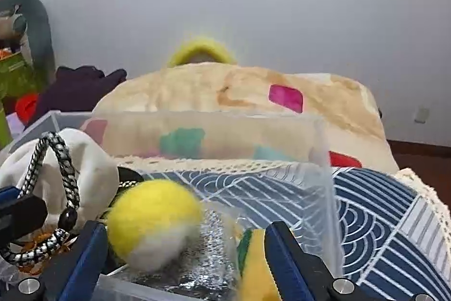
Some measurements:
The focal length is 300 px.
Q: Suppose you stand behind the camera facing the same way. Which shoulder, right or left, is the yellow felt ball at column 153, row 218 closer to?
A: left
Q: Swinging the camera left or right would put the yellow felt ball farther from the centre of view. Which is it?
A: right
